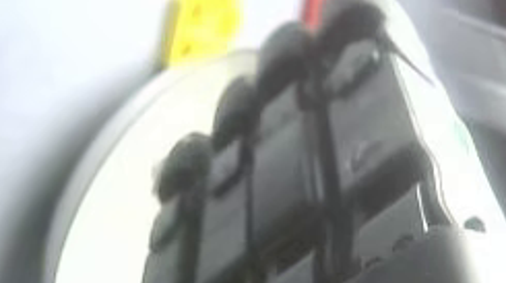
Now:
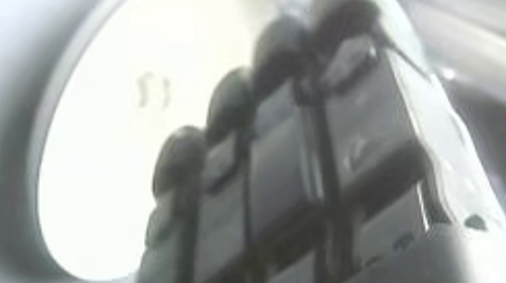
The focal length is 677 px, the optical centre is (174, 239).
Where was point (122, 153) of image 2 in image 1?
[132, 237]
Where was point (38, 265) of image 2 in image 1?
out of view
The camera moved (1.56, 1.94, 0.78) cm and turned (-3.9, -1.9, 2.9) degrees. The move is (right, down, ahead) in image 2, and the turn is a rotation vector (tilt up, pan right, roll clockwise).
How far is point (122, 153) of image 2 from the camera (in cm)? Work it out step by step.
Match in image 1: (132, 237)
Lens distortion: small
Corrected for the turn = (132, 237) rotated by (3.9, 1.9, -2.9) degrees = (153, 192)
Disparity in y = 192 - 153 = 39 px
Pixels from centre = 192 - 239 = -47 px
Depth = (focal length · move down - pixels from centre · move ahead) / disparity = (677 · 1.94 - (-47) · 0.78) / 39 = (1313.38 - (-36.66)) / 39 = 1350.04 / 39 = 34.6 cm
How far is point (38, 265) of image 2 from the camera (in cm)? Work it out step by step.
Match in image 1: out of view, so can't triangulate
Depth by eye ≈ 35.6 cm
